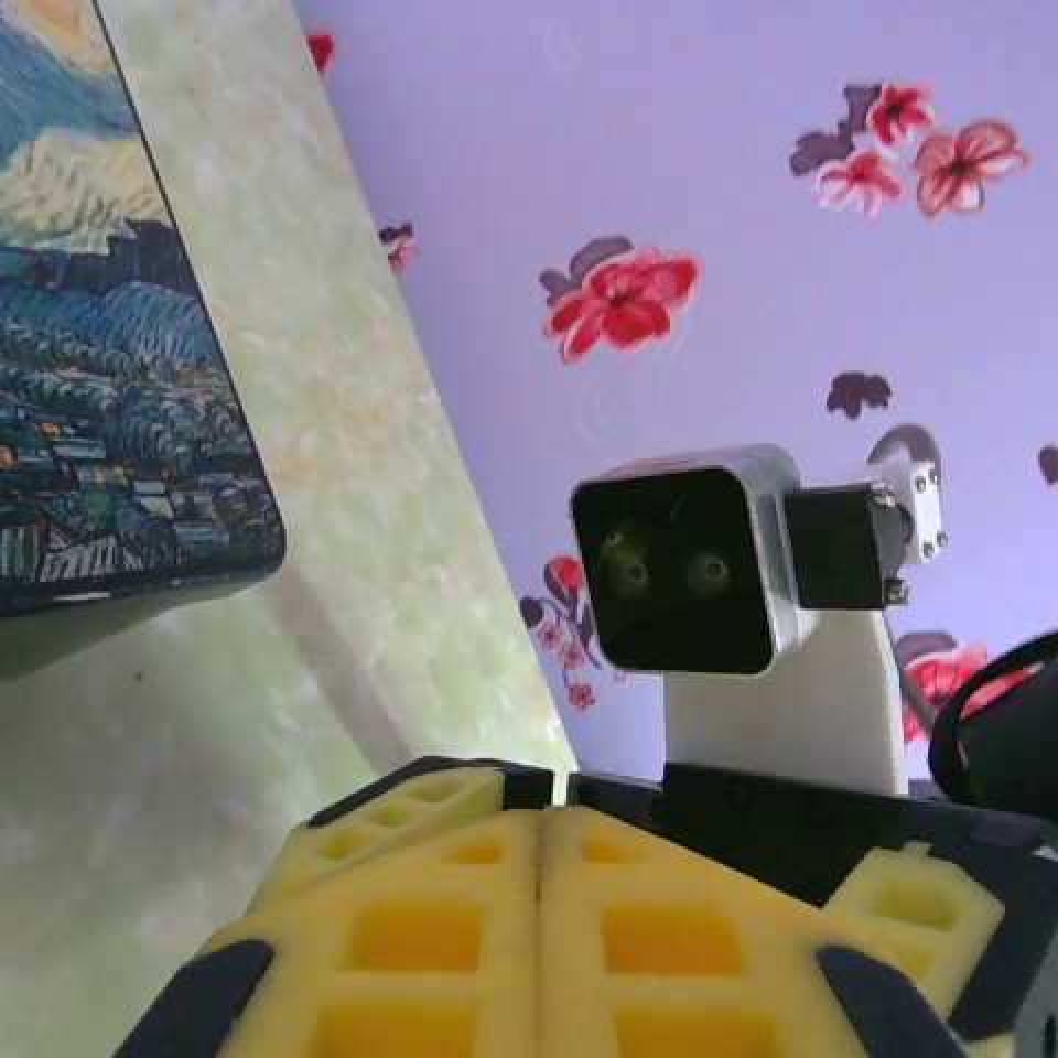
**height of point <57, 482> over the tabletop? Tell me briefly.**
Its height is 8.6 centimeters.

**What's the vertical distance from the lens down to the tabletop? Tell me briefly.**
The camera is at 20.7 centimeters.

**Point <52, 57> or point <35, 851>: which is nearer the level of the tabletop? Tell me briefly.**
Point <35, 851> is lower.

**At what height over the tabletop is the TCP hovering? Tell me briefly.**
The drop is 16.8 centimeters.

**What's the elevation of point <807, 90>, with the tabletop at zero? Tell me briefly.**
It's 30.4 centimeters up.

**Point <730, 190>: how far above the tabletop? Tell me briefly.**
It's 23.3 centimeters up.

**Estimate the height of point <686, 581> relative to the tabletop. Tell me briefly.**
It's 17.9 centimeters up.

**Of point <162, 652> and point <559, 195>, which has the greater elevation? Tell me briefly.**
Point <559, 195> is higher.

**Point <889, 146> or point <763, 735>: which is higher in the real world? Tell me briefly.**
It's point <889, 146>.

